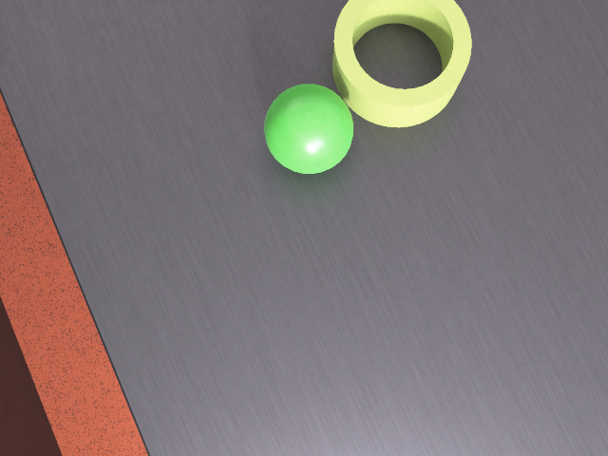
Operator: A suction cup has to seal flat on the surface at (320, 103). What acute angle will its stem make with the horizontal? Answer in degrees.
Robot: 67
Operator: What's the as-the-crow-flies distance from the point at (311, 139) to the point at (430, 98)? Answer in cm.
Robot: 9.6
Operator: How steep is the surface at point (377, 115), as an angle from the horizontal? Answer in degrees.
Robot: 90
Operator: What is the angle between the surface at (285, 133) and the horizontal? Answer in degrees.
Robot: 38
